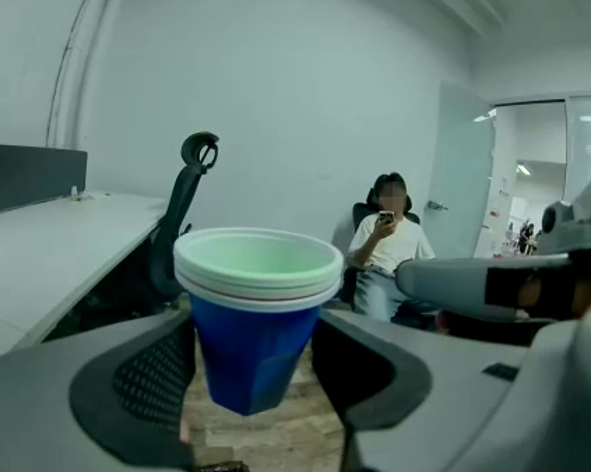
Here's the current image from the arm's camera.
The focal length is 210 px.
Input: Which sits closer to the camera, the cups seen at 252,321 or the point at 76,278, in this frame?
Output: cups seen at 252,321
Input: Which has the lower depth value, the point at 91,105 or the point at 179,69?
Output: point at 91,105
Input: The point at 326,240 and the point at 123,165: which of them is farther from the lens?
Output: point at 326,240
Input: For this image, determine the depth of the point at 380,76. Measure in inches. Digits only.
Output: 59.4
Input: What is the distance between the camera and the point at 322,190? Measure in inches. Digits only.
Output: 65.3
Input: How far would I have to move to get from the cups seen at 252,321 to the point at 380,76 in a straight line? Measure in inches. Digits only.
Output: 84.4
